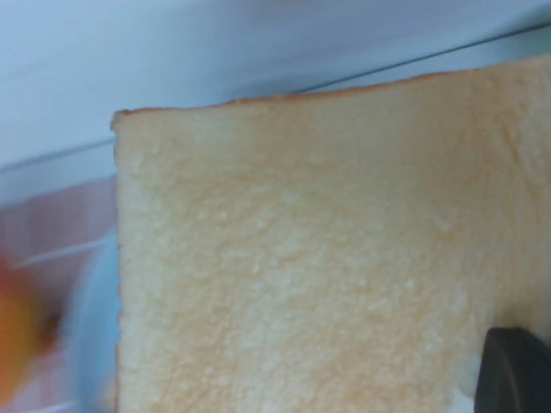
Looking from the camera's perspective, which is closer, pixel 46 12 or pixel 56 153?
pixel 46 12

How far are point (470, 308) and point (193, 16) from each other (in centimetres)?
17.4

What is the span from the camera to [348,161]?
0.376 feet

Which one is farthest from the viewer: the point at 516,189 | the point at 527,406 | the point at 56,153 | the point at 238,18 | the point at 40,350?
the point at 56,153

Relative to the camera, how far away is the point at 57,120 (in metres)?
0.311

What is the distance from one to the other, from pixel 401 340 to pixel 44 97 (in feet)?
0.749

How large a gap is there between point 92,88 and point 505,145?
0.220 metres

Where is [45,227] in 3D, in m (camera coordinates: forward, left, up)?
(0.331, 0.124, -0.011)

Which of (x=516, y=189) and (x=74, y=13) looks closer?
(x=516, y=189)

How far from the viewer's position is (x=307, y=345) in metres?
0.116

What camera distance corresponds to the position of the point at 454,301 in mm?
111

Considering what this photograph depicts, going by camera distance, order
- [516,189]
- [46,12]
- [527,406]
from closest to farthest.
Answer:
[527,406] < [516,189] < [46,12]

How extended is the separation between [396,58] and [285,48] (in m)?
0.063

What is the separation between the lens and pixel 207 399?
0.117m

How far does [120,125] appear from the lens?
0.399ft

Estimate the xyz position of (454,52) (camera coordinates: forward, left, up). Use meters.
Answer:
(0.301, -0.090, 0.077)

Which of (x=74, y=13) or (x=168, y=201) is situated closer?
(x=168, y=201)

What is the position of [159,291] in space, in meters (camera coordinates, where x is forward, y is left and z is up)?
(0.120, 0.023, -0.017)

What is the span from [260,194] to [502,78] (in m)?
0.050

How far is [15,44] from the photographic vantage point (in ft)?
0.777

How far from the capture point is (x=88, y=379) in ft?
0.978

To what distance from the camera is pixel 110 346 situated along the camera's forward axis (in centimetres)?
30.7

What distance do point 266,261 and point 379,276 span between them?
0.022m
